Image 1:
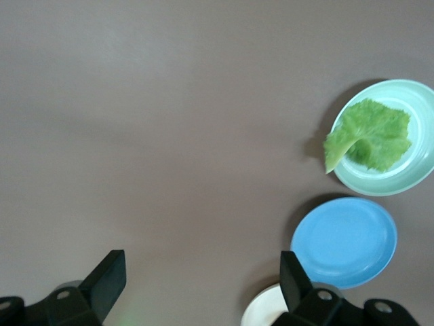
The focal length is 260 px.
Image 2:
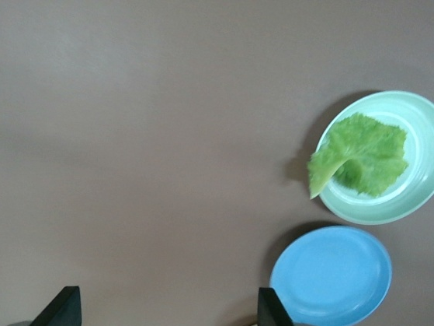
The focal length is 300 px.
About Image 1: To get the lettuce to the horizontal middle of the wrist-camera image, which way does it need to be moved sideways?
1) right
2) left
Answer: 2
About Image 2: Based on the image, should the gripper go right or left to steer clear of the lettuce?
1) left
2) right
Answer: 1
